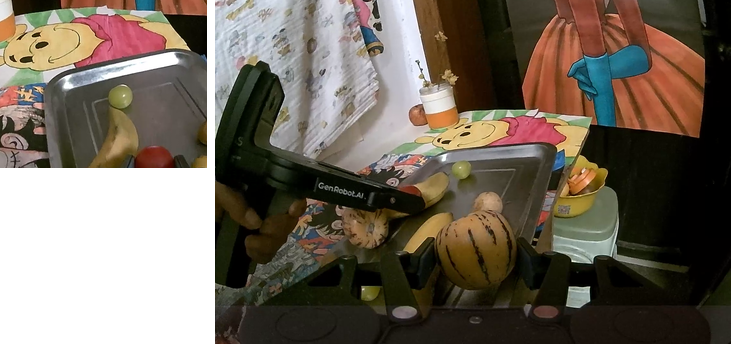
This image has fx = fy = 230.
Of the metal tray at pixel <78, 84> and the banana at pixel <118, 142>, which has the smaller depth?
That would be the banana.

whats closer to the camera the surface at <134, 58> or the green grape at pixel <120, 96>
The green grape at pixel <120, 96>.

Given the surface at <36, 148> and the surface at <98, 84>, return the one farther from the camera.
I'd go with the surface at <98, 84>.

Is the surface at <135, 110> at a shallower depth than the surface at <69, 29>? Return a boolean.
True

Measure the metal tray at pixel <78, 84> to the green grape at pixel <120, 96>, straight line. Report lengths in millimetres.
Roughly 65 millimetres.

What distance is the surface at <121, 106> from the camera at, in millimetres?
Maybe 239 millimetres.

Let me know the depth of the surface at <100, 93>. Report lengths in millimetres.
About 266 millimetres.

